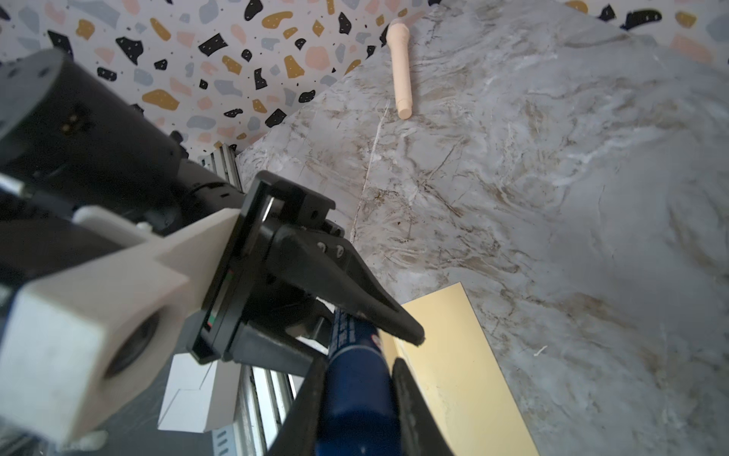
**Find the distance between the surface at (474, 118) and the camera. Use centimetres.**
approximately 43.8 cm

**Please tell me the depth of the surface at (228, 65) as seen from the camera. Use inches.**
approximately 22.1 in

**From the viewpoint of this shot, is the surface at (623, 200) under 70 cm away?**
yes

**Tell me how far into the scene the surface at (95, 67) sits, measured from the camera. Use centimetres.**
approximately 47.5 cm

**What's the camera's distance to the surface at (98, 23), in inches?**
approximately 17.4 in

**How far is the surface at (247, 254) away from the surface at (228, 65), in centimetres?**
approximately 59.8 cm

